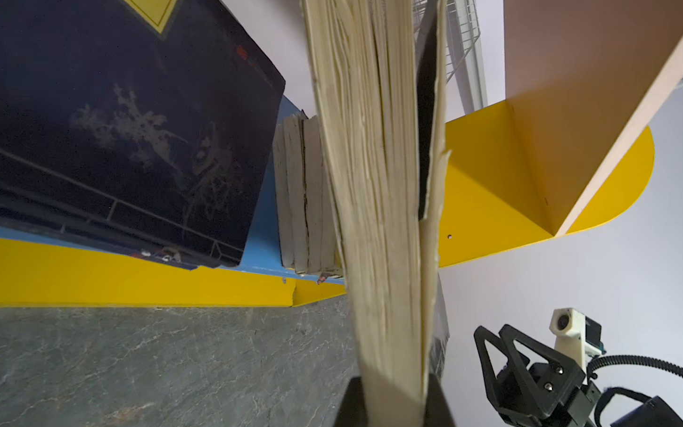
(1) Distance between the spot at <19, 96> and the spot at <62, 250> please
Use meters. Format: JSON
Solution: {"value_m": 0.199}
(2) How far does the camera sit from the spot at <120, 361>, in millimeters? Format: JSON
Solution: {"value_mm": 304}
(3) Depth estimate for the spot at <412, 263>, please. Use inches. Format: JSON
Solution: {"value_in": 2.9}
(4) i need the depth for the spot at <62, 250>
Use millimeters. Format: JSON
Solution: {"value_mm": 281}
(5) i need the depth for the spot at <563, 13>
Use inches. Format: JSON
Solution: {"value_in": 6.8}
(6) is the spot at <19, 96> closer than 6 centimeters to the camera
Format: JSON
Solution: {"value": false}
